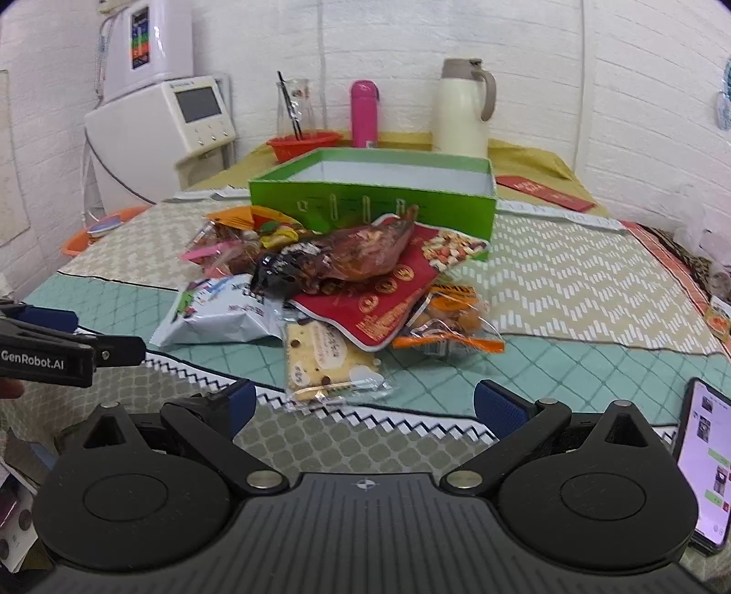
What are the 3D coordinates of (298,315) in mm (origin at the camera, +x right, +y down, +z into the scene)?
(-51, 14, 248)

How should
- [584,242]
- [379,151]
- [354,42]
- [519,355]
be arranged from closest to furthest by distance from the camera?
[519,355] → [584,242] → [379,151] → [354,42]

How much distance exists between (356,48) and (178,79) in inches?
18.65

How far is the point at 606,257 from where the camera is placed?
0.341 metres

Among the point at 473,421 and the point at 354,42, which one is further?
the point at 354,42

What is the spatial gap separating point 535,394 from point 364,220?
23.9 cm

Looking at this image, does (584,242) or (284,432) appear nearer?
(284,432)

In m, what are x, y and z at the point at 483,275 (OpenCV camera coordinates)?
(0.110, -0.021, 0.311)

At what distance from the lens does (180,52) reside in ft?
2.061

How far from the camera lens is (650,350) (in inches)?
8.37

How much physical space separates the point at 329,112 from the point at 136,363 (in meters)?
0.820

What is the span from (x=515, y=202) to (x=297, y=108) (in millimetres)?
530

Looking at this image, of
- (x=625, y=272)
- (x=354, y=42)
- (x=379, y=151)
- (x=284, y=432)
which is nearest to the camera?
(x=284, y=432)

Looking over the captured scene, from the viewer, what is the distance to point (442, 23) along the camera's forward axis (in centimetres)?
60.5

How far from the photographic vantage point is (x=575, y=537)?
33 mm

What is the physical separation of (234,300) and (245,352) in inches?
1.60

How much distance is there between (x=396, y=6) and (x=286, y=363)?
0.851 m

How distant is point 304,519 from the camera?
4.4 cm

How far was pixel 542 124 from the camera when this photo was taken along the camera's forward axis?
0.685 meters

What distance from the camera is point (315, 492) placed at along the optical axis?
5.1cm

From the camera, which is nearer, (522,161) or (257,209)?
(257,209)

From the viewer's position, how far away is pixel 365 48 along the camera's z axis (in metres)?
0.681

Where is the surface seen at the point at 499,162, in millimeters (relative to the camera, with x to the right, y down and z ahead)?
(321, -327, 743)
